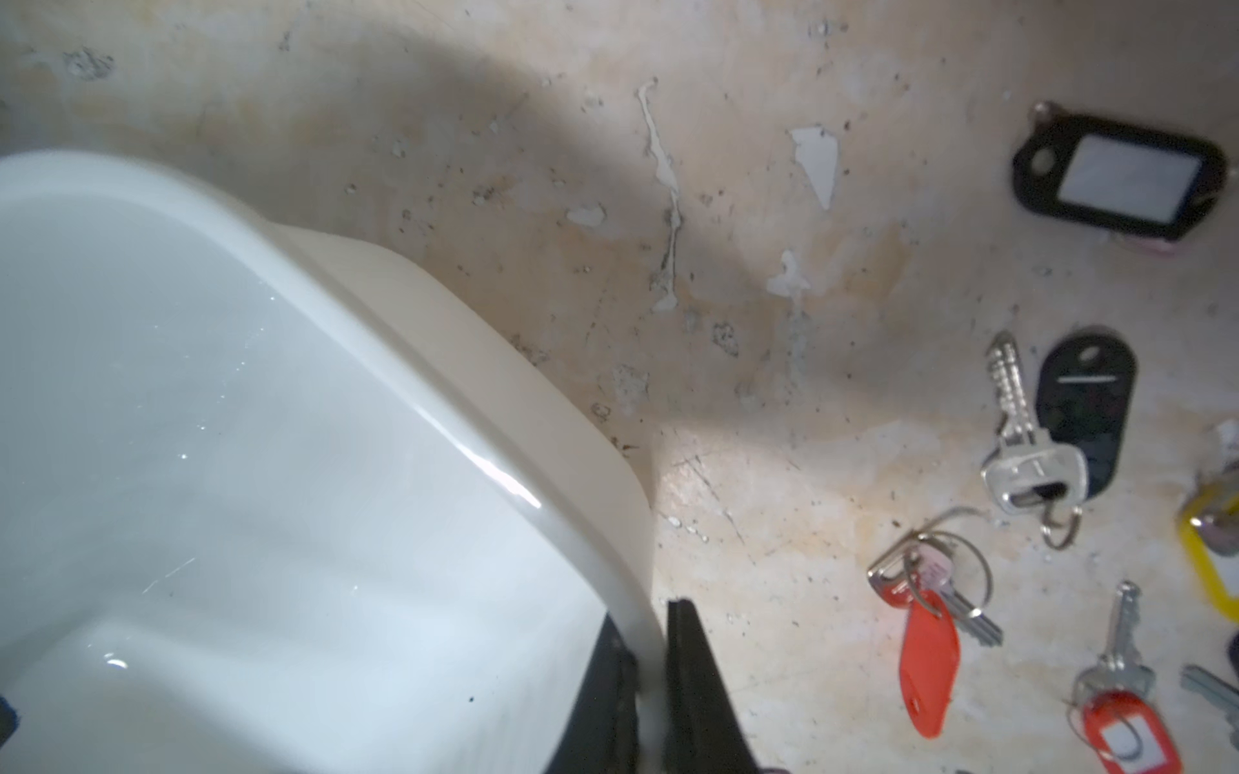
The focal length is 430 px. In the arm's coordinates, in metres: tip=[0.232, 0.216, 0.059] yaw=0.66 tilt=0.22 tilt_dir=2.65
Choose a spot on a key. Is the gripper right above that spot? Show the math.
Key: at (1034, 471)
Spot straight below the gripper: (654, 499)
Gap right in the picture ≈ 0.113 m
Gap up in the picture ≈ 0.016 m
Picture right, in the arm's axes = (cos(yaw), sin(yaw)) = (cos(0.66), sin(0.66)) = (0.790, 0.613)
Picture up, in the arm's axes = (-sin(yaw), cos(yaw)) = (-0.613, 0.790)
Move = gap right * picture right + gap up * picture up = 0.113 * (0.790, 0.613) + 0.016 * (-0.613, 0.790) = (0.079, 0.082) m
Target = tip + move = (0.232, 0.216) + (0.079, 0.082) = (0.311, 0.298) m
Length of the move = sqrt(0.079^2 + 0.082^2) = 0.114 m
Lined up (within 0.02 m)? 0.114 >= 0.02, so no
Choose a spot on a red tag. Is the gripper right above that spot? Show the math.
Red tag: at (931, 638)
Spot straight below the gripper: (654, 499)
Gap right in the picture ≈ 0.095 m
Gap up in the picture ≈ -0.043 m
Picture right, in the arm's axes = (cos(yaw), sin(yaw)) = (cos(0.66), sin(0.66)) = (0.790, 0.613)
Picture up, in the arm's axes = (-sin(yaw), cos(yaw)) = (-0.613, 0.790)
Move = gap right * picture right + gap up * picture up = 0.095 * (0.790, 0.613) + (-0.043) * (-0.613, 0.790) = (0.101, 0.024) m
Target = tip + move = (0.232, 0.216) + (0.101, 0.024) = (0.333, 0.240) m
Length of the move = sqrt(0.101^2 + 0.024^2) = 0.104 m
Lined up (within 0.02 m)? 0.104 >= 0.02, so no
